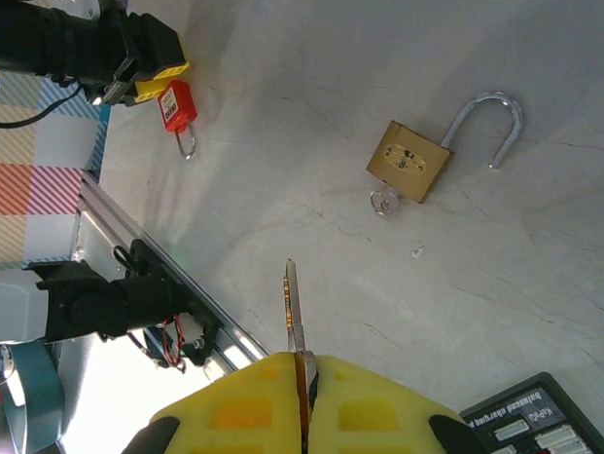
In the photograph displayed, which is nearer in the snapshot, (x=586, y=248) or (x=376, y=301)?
(x=586, y=248)

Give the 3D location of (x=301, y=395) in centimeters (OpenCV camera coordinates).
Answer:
(0.0, 3.2, 7.2)

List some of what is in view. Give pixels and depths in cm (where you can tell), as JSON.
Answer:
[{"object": "flat key", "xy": [294, 306]}, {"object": "small key", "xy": [383, 203], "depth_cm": 28.7}]

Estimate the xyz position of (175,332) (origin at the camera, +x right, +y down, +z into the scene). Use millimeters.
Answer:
(-155, 129, 463)

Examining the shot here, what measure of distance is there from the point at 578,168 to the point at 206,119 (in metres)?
0.343

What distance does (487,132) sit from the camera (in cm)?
24.0

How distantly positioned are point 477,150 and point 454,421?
21.7 centimetres

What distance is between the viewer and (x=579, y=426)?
0.660 ft

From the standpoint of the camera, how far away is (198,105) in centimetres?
42.9

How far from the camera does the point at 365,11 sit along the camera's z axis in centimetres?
29.1

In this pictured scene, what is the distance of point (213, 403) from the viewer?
0.068 m

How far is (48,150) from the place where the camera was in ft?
1.953

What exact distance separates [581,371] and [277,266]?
235 mm

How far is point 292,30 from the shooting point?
33.8cm

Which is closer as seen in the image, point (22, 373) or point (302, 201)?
point (302, 201)

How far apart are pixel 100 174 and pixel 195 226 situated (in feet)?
0.878

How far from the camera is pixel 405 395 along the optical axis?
7.1 cm

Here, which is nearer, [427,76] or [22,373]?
[427,76]
